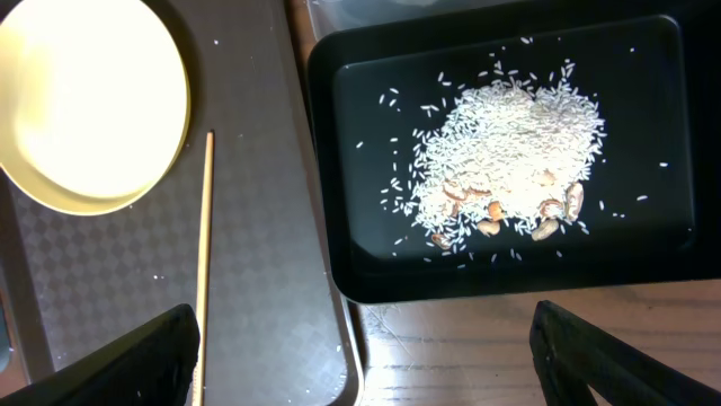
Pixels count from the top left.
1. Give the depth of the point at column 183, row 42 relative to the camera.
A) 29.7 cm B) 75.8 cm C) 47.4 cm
A)
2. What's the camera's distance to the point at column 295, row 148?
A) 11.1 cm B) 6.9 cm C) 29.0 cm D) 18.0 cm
C)
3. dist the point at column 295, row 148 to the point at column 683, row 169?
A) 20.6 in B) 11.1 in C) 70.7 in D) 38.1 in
B)
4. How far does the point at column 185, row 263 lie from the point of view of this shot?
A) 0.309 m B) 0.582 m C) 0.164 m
A)
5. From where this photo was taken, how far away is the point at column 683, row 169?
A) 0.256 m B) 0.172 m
A)
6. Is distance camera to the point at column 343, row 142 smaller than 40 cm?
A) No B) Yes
B)
